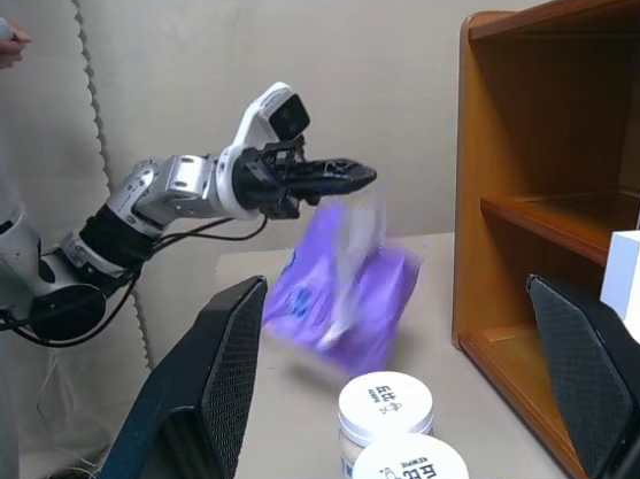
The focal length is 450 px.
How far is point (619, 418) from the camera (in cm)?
7.0
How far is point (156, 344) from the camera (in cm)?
104.4
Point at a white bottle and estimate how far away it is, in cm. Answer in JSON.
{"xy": [384, 403], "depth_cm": 25.6}
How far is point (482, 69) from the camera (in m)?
0.359
